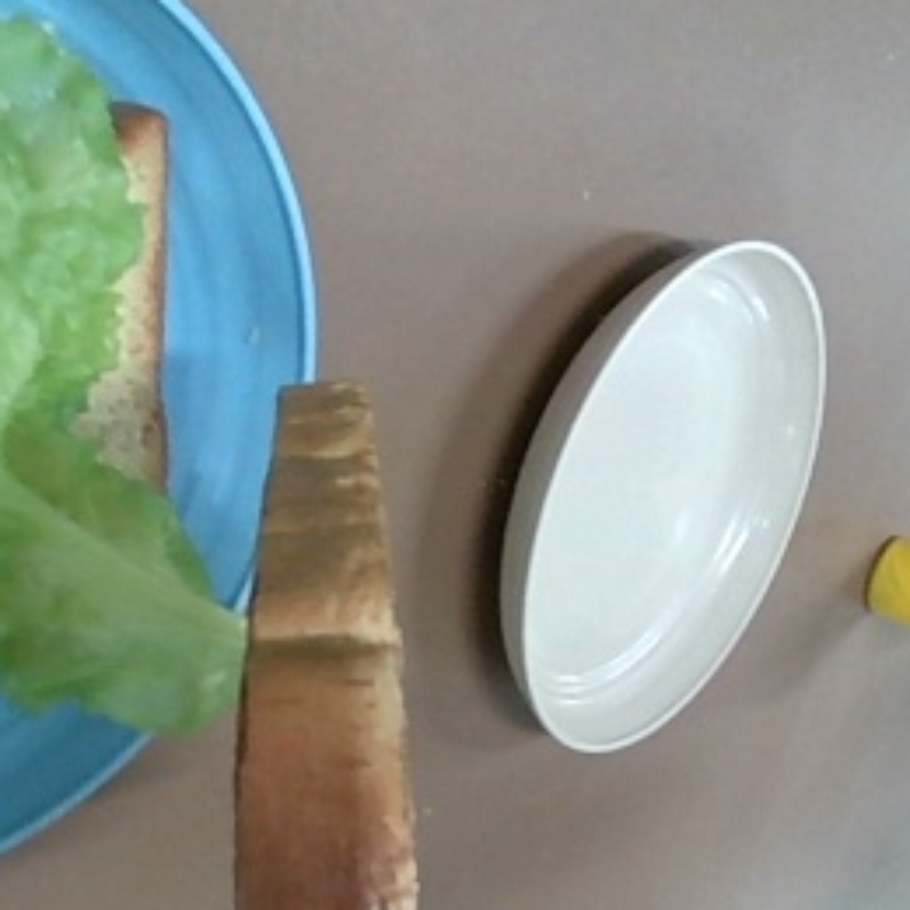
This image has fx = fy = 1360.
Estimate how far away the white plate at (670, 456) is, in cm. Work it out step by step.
Actual size: about 19.8 cm
Edge pixels: (556, 732), (766, 243)
Size in the image = sqrt((766 - 556)^2 + (732 - 243)^2) = 532 px
Distance from the camera = focal length * actual size / size in the image = 1360 * 19.8 / 532 = 50.6 cm
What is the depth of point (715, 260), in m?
0.478
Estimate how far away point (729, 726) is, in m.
0.697
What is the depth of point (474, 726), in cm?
50.4
